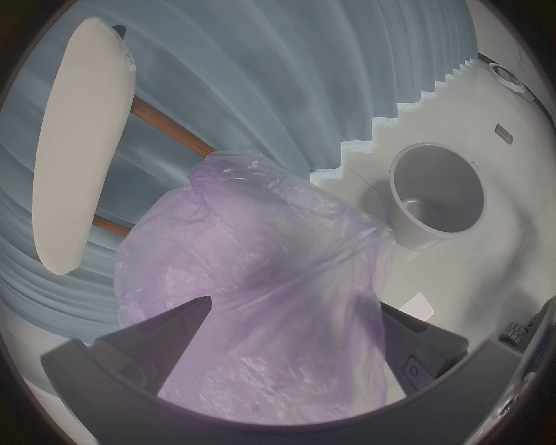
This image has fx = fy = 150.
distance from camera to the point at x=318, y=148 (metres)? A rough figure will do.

About 0.49 m

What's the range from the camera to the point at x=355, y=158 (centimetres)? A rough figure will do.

About 57 cm

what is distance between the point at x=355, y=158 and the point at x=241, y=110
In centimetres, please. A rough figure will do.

About 51 cm

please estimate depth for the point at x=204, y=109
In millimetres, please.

About 262 mm

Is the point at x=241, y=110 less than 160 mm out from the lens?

No

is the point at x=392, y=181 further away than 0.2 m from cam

Yes

